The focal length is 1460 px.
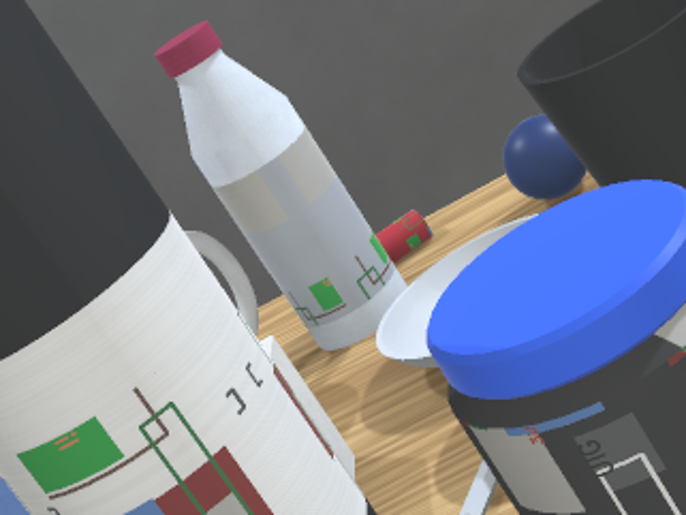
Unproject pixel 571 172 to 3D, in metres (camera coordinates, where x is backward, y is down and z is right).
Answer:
(-0.705, -0.042, 0.111)

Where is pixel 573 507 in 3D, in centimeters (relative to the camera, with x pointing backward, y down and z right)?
(-37.7, 6.4, 6.0)

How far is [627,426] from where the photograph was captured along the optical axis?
360mm

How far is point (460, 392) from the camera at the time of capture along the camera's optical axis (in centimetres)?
38.8

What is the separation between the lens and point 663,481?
1.198 ft

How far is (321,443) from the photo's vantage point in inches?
18.30

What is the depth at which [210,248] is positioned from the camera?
2.352 feet

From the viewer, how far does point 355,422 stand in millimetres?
636

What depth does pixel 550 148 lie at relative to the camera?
70.1 cm

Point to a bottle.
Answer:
[56, 306]

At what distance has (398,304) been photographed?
2.174 ft
